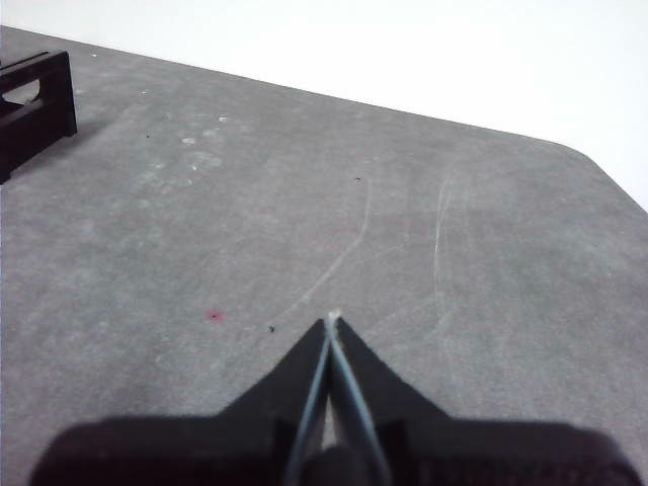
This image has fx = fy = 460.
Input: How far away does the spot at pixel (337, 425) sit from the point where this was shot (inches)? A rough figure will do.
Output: 5 in
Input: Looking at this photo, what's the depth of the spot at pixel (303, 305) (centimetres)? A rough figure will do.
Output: 31 cm
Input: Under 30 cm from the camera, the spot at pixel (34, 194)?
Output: No
